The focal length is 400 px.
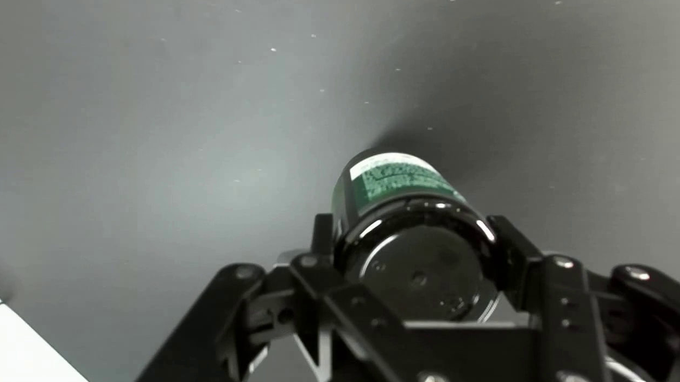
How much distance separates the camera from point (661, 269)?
0.32 meters

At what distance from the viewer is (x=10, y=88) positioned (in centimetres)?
31.4

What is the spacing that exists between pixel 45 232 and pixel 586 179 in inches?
17.66

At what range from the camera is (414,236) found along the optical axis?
0.451 ft

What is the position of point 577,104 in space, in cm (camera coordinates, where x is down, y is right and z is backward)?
(-6.2, 17.0, -28.7)

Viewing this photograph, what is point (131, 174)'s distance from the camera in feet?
1.07

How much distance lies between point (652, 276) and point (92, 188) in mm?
370

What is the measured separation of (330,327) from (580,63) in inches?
10.94

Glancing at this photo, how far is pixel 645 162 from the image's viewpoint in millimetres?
295

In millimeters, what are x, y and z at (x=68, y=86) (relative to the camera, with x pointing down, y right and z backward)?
(-81, -211, -310)

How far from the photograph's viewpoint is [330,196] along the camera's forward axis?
0.32 meters

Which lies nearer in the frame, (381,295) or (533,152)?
(381,295)

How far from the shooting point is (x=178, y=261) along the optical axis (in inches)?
13.65

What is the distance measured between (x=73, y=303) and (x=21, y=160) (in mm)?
135

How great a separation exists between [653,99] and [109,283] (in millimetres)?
461

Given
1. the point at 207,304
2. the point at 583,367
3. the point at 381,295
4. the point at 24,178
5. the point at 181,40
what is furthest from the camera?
the point at 24,178

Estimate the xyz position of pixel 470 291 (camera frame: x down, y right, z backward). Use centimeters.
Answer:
(3.6, 4.7, -14.4)

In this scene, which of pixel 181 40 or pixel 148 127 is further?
pixel 148 127

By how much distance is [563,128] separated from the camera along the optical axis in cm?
29.3

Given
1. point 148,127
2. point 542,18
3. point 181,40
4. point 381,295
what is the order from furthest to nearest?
1. point 148,127
2. point 181,40
3. point 542,18
4. point 381,295

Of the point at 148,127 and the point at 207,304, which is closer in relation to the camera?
the point at 207,304

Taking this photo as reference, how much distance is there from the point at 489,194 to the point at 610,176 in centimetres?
8.9

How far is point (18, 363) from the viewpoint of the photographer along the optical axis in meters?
0.39
